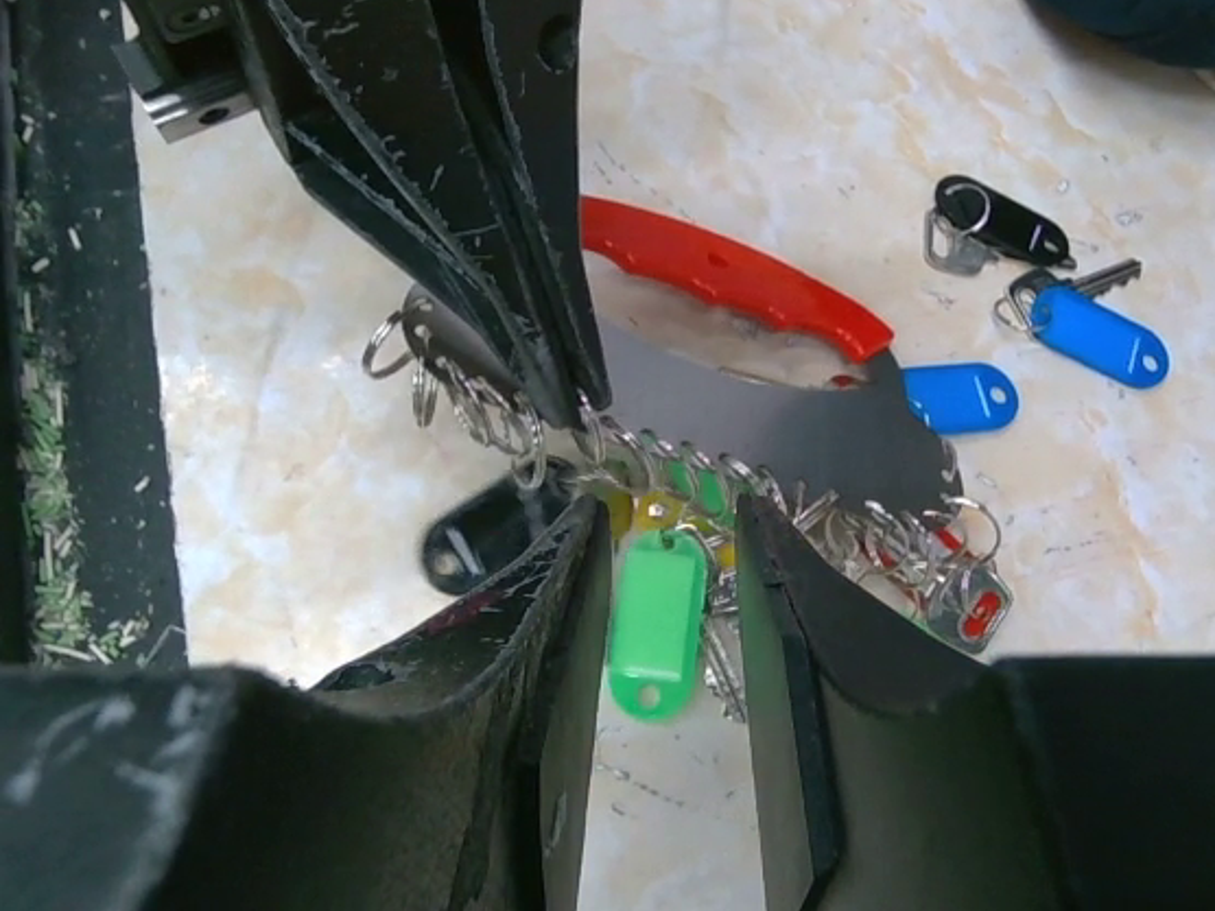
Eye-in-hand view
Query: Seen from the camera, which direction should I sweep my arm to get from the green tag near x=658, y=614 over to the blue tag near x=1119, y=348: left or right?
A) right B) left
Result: A
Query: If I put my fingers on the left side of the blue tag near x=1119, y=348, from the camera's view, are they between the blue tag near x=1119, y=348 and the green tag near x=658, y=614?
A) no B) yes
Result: B
